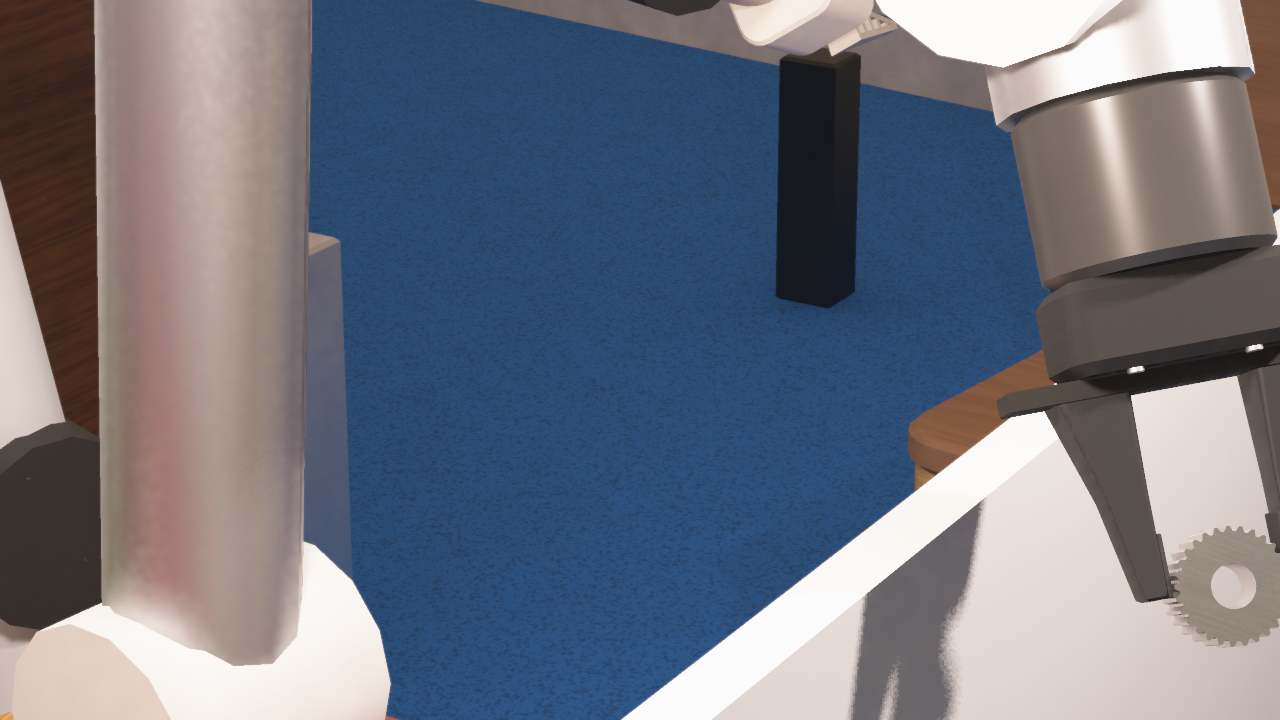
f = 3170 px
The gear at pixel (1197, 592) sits 88 centimeters from the camera.
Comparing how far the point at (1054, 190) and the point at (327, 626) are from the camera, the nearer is the point at (1054, 190).
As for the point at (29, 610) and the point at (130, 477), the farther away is the point at (29, 610).
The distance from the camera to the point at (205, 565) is 113 centimeters.
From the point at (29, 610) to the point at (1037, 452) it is 53 centimeters.
